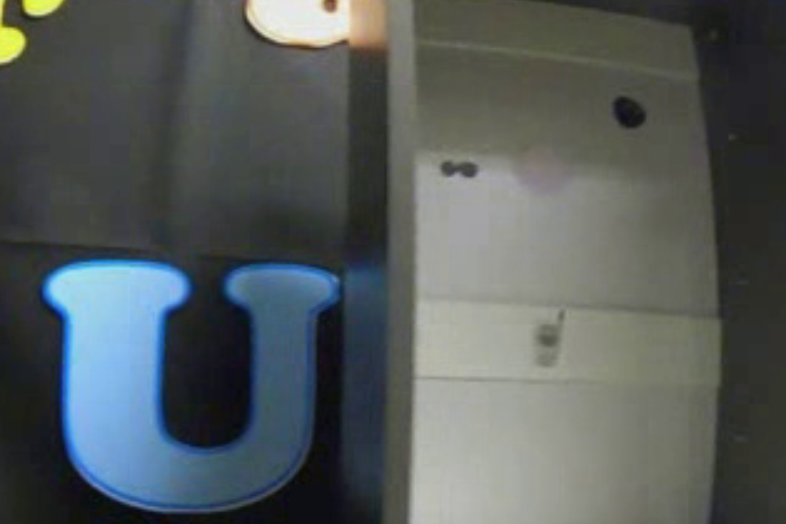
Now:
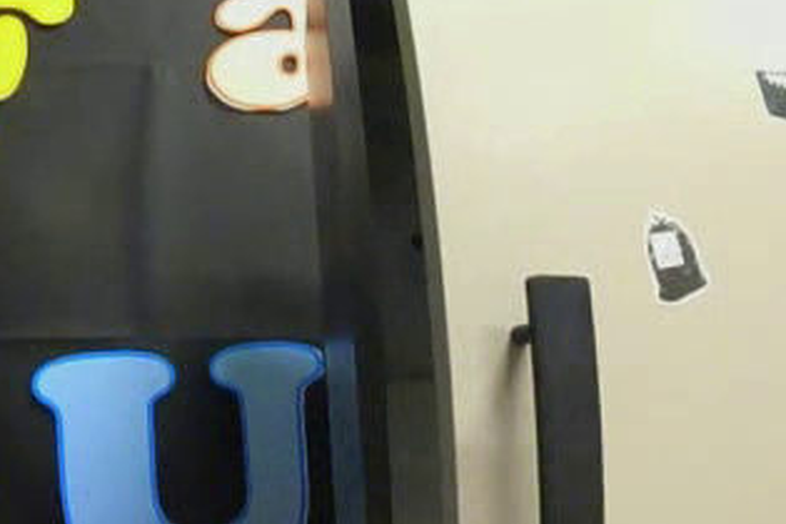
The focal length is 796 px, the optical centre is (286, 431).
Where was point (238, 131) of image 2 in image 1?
[274, 62]
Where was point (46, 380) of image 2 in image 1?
[59, 284]
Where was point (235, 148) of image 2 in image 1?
[270, 78]
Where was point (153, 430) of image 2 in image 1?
[162, 343]
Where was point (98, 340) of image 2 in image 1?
[115, 250]
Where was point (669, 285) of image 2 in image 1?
moved
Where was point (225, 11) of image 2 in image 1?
out of view
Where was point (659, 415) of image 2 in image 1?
moved
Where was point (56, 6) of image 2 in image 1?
out of view
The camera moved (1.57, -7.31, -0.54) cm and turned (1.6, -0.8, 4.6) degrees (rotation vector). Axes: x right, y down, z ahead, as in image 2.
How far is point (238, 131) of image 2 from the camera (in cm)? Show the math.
In image 1: (274, 62)
Lens distortion: too large to triangulate
Depth by eye: about 89.6 cm
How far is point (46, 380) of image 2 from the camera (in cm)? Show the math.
In image 1: (59, 284)
Lens distortion: too large to triangulate
Depth by eye: about 85.7 cm
